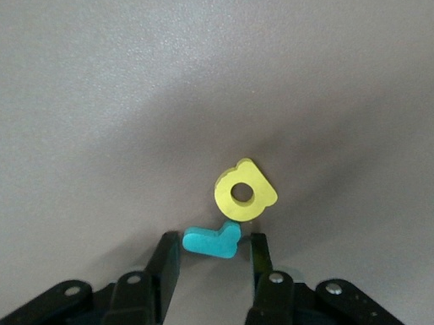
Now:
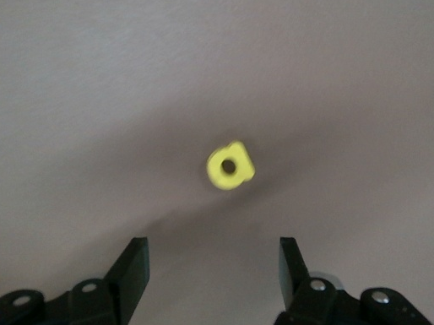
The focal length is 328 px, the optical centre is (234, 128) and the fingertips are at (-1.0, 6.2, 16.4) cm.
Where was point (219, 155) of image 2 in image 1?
[226, 181]
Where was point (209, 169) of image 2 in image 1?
[217, 198]
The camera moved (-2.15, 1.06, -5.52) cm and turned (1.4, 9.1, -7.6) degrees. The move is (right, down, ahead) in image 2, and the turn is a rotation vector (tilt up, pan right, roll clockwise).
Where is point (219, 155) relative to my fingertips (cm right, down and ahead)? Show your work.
Same point in image 1: (226, 181)
Lens distortion: small
Corrected for the turn = (226, 181) rotated by (-1.4, -9.1, 7.6) degrees = (166, 185)
Parallax in x = 166 - 219 = -53 px
Pixels from centre = 166 - 234 = -68 px
Depth = (focal length × move right - pixels from centre × move ahead) / parallax = (328 × (-2.15) - (-68) × (-5.52)) / (-53) = (-705.2 - 375.36) / (-53) = -1080.56 / (-53) = 20.4 cm
Right of the camera = (x - centre x) × depth / focal length = (219 - 234) × 20.4 / 328 = -0.9 cm
Down from the camera = (y - centre y) × depth / focal length = (155 - 128) × 20.4 / 328 = 1.7 cm
Offset = (right, down, depth) - fingertips = (-0.9, 1.7, 20.4) - (-1.0, 6.2, 16.4) = (0.1, -4.5, 4.0) cm
Would the fingertips close on that exact spot? no
